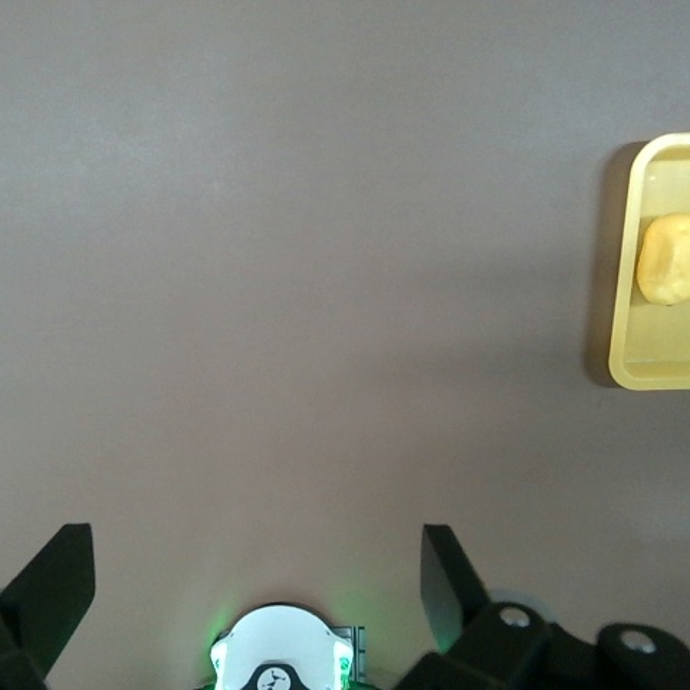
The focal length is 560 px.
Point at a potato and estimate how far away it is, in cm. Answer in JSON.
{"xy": [676, 260], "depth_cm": 54.4}
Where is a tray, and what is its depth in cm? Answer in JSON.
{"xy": [684, 373], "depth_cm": 59.9}
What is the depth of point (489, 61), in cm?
54.2
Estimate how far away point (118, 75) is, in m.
0.56
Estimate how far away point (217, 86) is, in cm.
56.1
